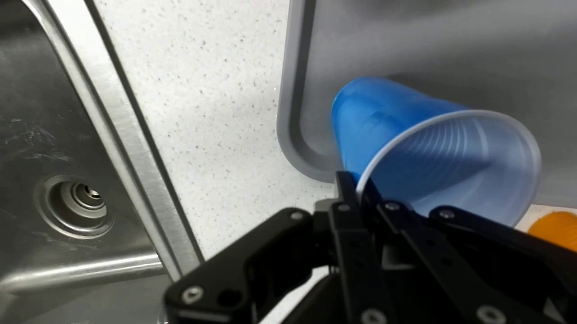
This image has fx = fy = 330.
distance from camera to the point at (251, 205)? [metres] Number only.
0.343

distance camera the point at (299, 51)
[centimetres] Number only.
26.2

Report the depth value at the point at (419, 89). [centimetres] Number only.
28.6

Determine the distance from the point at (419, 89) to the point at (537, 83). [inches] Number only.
4.0

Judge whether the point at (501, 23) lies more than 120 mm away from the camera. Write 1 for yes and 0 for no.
1

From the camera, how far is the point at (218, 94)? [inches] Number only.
11.4

